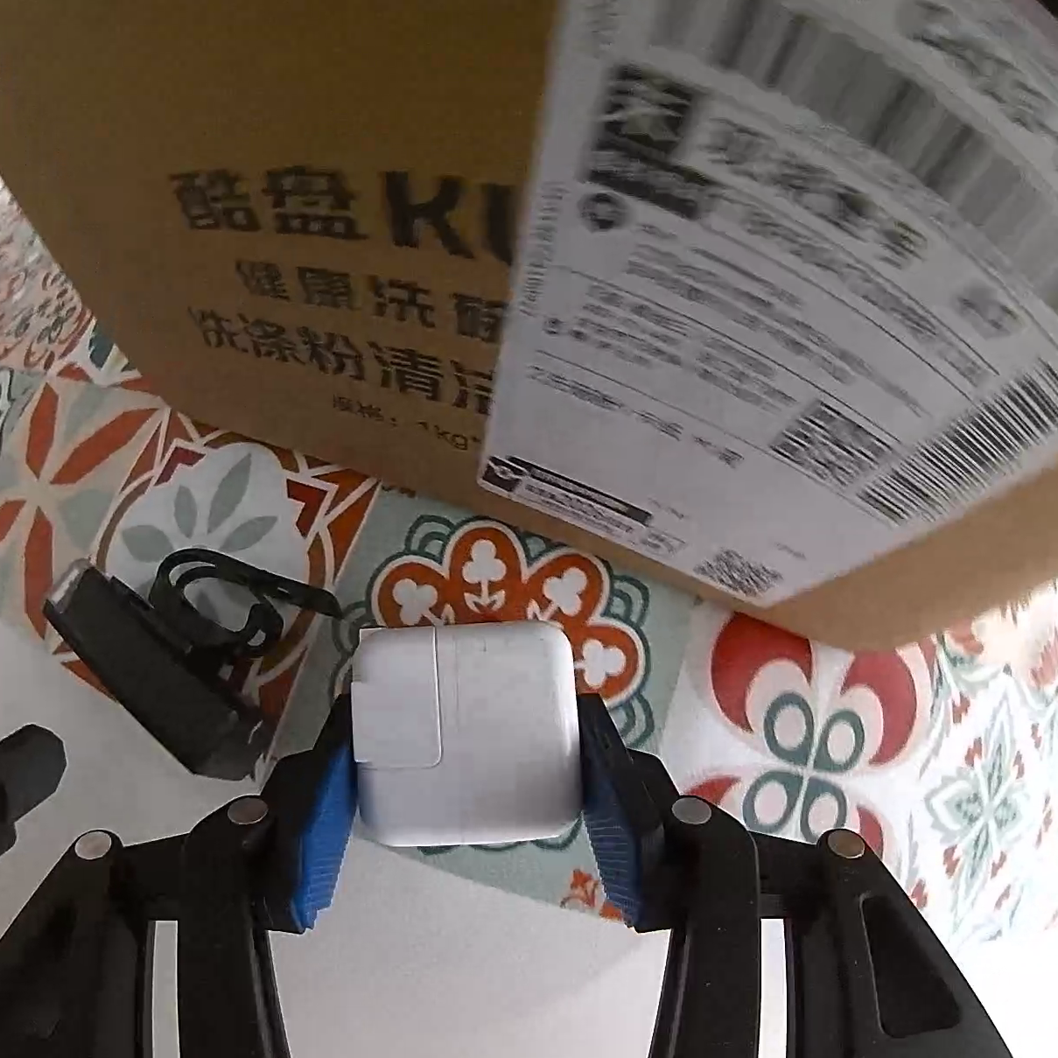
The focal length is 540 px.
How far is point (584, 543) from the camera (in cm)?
12.9
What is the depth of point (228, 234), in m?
0.067
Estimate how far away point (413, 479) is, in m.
0.133
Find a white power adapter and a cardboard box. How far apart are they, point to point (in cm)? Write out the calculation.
White power adapter: pixel (466, 741), depth ~ 9.7 cm
Cardboard box: pixel (272, 176), depth ~ 5.5 cm
Difference in the image plane ~ 8.9 cm
Depth difference = 9.7 - 5.5 = 4.2 cm
Straight-line distance = sqrt(difference in the image plane**2 + depth difference**2) = sqrt(8.9**2 + 4.2**2) = 9.8 cm
